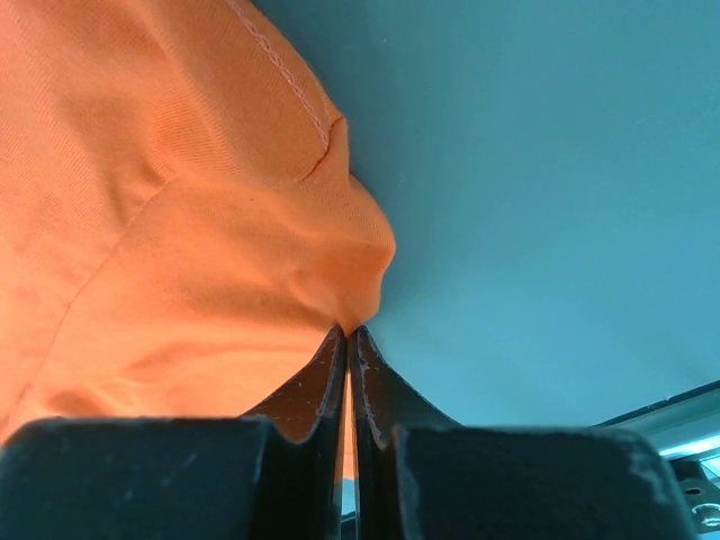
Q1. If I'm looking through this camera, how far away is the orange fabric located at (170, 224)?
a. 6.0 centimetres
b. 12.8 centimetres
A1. b.

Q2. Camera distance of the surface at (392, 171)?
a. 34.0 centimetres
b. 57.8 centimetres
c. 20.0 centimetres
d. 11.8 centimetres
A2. d.

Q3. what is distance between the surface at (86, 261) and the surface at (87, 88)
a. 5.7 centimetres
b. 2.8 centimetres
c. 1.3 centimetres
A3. a.

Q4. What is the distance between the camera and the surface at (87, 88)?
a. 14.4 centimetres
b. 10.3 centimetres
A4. b.

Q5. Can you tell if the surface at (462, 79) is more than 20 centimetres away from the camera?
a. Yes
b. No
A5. b.

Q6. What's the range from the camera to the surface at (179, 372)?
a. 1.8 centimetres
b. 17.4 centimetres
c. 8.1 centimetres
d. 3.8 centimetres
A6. b.

